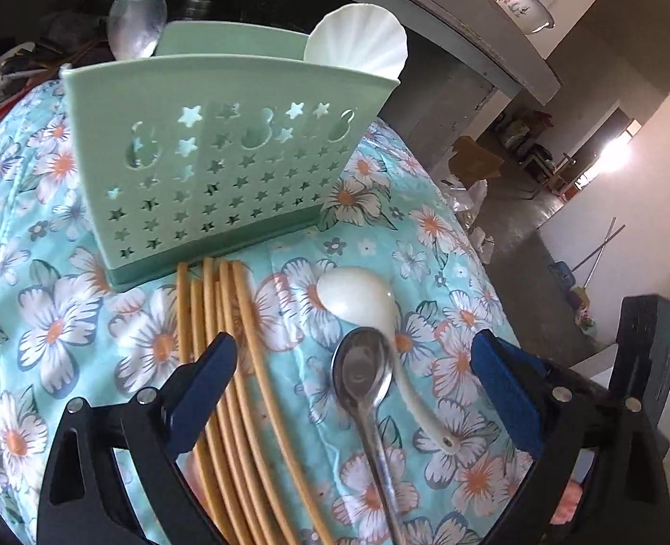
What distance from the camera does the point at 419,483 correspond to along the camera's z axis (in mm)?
169

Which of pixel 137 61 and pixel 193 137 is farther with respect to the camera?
pixel 193 137

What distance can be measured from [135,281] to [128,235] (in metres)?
0.038

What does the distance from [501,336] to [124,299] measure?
34.1 cm

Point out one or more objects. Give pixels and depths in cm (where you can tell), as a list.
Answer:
- steel spoon (364, 380): 19.6 cm
- white spoon (357, 296): 21.7 cm
- white scalloped scoop (357, 39): 14.9 cm
- flowered cloth (56, 331)
- metal ladle (135, 20)
- green holder (219, 159): 13.6 cm

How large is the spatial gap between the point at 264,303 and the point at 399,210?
187 mm

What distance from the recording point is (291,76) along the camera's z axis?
0.379 feet

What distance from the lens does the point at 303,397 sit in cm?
17.4

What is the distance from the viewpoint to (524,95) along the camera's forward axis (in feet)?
10.401

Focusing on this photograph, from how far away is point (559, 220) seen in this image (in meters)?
2.002

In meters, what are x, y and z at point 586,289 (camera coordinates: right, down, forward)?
(2.051, 0.185, 1.759)

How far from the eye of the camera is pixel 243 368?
0.551 feet

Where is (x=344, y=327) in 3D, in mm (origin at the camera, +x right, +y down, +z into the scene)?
(7, 40, 211)

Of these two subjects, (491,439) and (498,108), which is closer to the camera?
(491,439)

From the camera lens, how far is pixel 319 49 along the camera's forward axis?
0.516ft

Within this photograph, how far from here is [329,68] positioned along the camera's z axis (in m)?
0.123

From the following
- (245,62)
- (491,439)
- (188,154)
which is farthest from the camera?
(491,439)

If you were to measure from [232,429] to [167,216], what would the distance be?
0.411ft
